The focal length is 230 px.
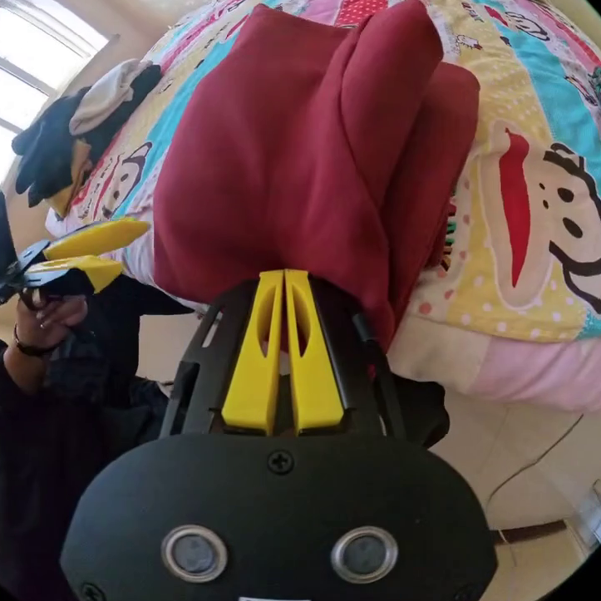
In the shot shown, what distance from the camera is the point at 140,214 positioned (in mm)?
291

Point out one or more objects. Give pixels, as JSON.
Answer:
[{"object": "bed", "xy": [547, 207]}, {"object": "long ridge", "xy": [389, 100]}]

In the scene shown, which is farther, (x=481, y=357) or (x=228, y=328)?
(x=481, y=357)

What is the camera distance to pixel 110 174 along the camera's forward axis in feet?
1.327

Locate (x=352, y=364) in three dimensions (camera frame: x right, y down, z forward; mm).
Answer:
(18, 21, 76)

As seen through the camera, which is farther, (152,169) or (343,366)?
(152,169)

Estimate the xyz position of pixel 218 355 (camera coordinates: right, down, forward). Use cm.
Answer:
(-2.8, 1.9, 7.5)

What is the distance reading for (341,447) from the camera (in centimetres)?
5.0

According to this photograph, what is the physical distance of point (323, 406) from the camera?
65mm

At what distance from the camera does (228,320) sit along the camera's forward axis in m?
0.087

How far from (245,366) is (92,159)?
0.944 meters

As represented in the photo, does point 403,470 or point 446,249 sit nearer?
point 403,470

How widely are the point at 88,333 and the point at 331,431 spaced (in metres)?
0.667

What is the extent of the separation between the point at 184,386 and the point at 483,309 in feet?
0.673

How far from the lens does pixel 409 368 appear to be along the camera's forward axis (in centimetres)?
19.4

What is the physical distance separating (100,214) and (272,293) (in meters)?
0.553

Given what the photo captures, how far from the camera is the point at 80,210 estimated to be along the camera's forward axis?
0.423m

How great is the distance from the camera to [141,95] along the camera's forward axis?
0.474m
